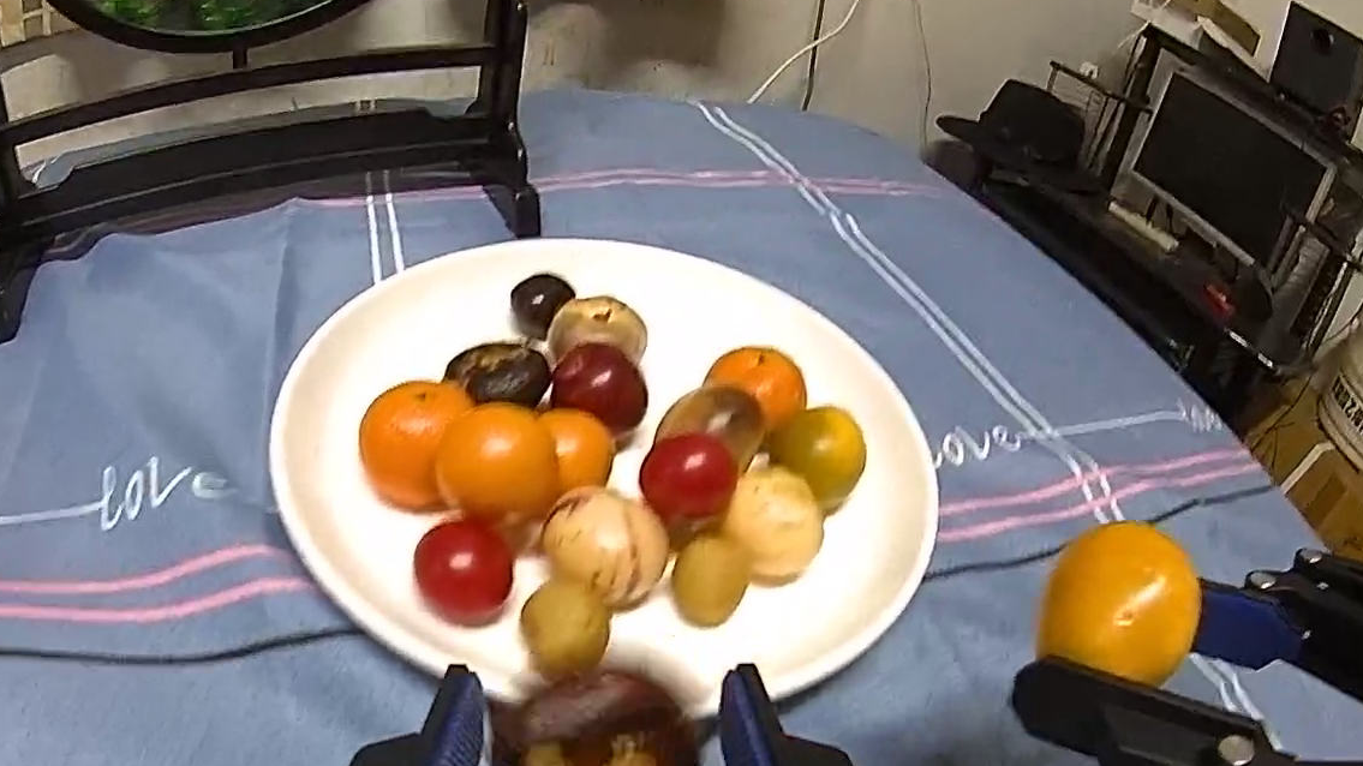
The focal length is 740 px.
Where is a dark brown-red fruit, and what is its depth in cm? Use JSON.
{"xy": [595, 753], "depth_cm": 11.6}
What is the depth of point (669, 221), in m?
0.455
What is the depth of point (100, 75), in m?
0.770
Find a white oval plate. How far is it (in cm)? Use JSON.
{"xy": [701, 309], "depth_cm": 35.5}
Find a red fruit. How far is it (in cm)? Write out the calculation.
Pixel: (461, 563)
Edges: (464, 519), (464, 624)
Size in pixels = 624 − 519 = 105 px
True size ≈ 3.2 cm
Depth = focal length × true size ÷ size in pixels = 740 × 3.2 ÷ 105 = 22.6 cm
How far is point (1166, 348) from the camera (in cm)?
84.1
